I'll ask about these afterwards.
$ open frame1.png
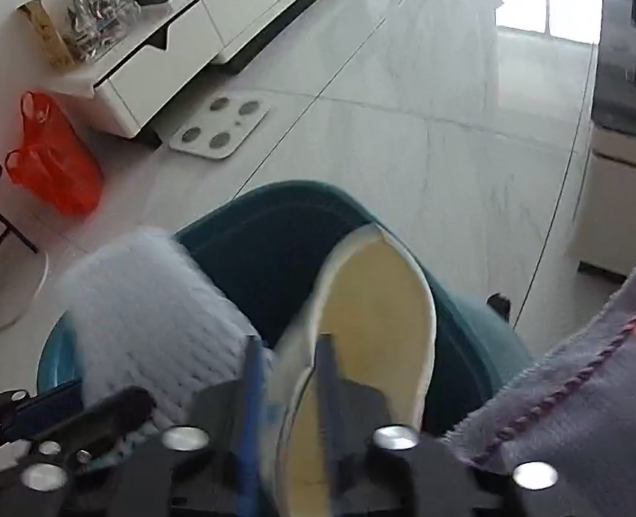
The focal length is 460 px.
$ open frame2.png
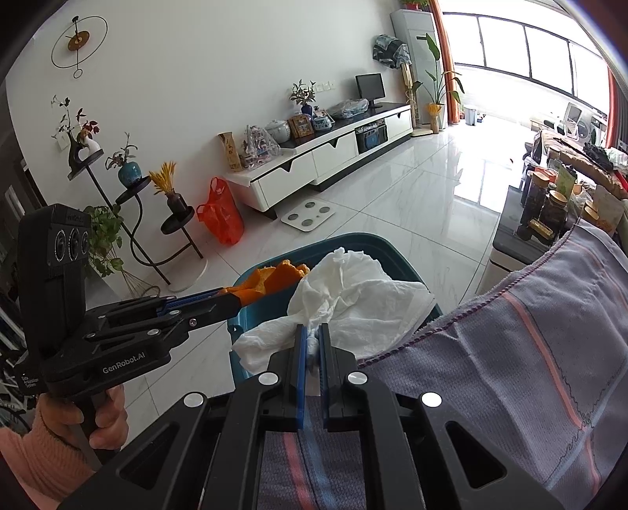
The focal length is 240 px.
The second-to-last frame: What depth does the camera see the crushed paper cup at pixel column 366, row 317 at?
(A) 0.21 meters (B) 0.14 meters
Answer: (B) 0.14 meters
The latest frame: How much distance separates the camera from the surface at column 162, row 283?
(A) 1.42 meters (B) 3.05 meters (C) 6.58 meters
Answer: (A) 1.42 meters
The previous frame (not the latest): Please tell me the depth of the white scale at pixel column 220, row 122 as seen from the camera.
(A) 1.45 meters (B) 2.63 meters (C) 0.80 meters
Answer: (A) 1.45 meters
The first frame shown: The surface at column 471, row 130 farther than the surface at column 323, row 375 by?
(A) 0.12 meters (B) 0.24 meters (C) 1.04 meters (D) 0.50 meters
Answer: (C) 1.04 meters
